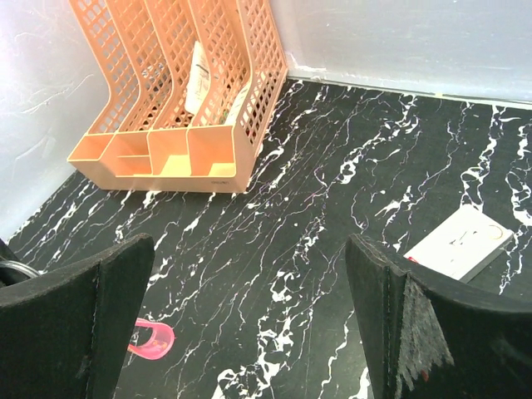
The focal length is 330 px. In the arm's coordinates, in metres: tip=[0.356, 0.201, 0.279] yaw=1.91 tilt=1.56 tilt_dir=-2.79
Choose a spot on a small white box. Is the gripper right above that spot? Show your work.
Small white box: at (462, 245)
Spot straight below the gripper: (337, 363)
Gap right in the image: about 0.150 m
Gap up in the image: about 0.091 m
Image right, in the arm's axes = (cos(yaw), sin(yaw)) = (cos(1.91), sin(1.91)) = (-0.333, 0.943)
Image up, in the arm's axes = (-sin(yaw), cos(yaw)) = (-0.943, -0.333)
Move = gap right * image right + gap up * image up = 0.150 * (-0.333, 0.943) + 0.091 * (-0.943, -0.333) = (-0.136, 0.111) m
New position = tip + move = (0.356, 0.201) + (-0.136, 0.111) = (0.220, 0.312) m
Length of the move = sqrt((-0.136)^2 + 0.111^2) = 0.176 m
Lined up (within 0.02 m)? 0.176 >= 0.02, so no
